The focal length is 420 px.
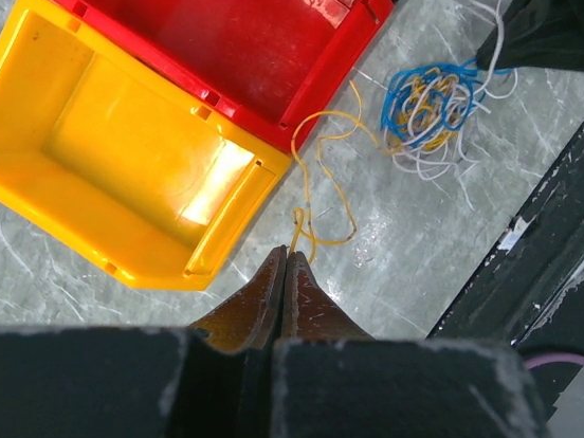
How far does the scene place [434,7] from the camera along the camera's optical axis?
29.2 cm

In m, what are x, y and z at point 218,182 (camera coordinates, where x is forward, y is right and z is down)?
(0.324, -0.057, -0.028)

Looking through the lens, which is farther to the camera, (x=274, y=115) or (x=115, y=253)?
(x=274, y=115)

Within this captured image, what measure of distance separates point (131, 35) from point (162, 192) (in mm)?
126

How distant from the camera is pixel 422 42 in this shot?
298mm

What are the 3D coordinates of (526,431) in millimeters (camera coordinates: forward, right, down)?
(29, 17, 15)

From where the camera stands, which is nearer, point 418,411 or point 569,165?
point 418,411

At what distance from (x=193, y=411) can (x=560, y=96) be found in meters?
0.351

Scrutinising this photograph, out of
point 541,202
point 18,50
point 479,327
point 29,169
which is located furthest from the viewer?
point 479,327

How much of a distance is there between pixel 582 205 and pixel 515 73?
0.115 metres

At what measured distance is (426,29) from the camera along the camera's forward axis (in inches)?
11.63

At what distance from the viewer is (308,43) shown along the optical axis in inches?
11.81

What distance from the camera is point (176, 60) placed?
0.239 metres

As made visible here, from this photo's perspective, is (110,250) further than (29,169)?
No

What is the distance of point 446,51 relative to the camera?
29.7 cm

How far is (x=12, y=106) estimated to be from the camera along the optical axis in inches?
10.53

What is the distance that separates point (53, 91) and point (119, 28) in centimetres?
9.5

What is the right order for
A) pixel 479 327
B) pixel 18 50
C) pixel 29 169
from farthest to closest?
pixel 479 327, pixel 29 169, pixel 18 50

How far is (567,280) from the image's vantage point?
1.049 ft

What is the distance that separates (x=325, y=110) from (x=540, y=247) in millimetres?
201

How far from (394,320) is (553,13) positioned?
23.8 centimetres

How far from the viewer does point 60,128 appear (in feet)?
1.057

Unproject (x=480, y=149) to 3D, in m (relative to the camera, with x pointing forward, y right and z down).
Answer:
(0.309, 0.144, -0.053)
